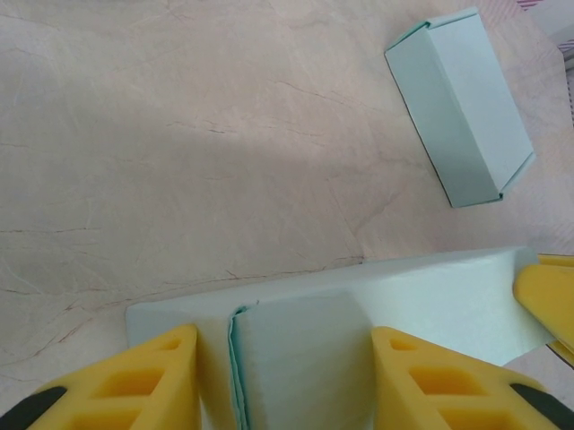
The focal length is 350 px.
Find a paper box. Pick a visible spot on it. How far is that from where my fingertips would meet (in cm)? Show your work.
Where the fingertips would meet: at (284, 349), depth ≈ 9.3 cm
Paper box: at (443, 63), depth ≈ 26.8 cm
Ahead = object depth - fingertip depth = 26.8 - 9.3 = 17.5 cm
Right of the fingertips ≈ 12.3 cm
Down from the fingertips ≈ -15.3 cm
Distance = √(ahead² + right² + down²) = √(17.5² + 12.3² + (-15.3)²) = 26.3 cm
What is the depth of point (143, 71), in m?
0.175
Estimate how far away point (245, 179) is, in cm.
19.8
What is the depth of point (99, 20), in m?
0.166
